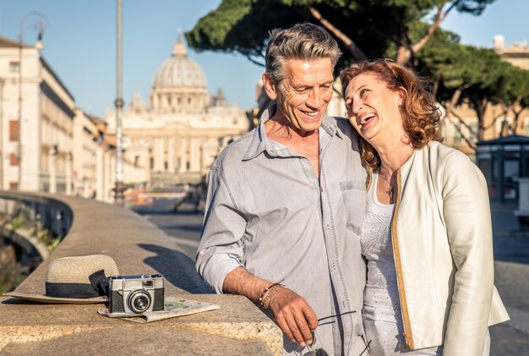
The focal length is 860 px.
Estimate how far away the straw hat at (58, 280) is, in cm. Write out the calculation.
Opposite edges: (3, 294), (105, 290)
Physical span ≈ 30.7 cm
Span in the image = sqrt((105 - 3)^2 + (294 - 290)^2) = 102 px
Depth = focal length * physical span / span in the image = 860 * 30.7 / 102 = 258.8 cm
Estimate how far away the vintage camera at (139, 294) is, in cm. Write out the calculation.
Opposite edges: (108, 294), (164, 294)
Physical span ≈ 15.0 cm
Span in the image = 164 - 108 = 56 px
Depth = focal length * physical span / span in the image = 860 * 15.0 / 56 = 230.4 cm
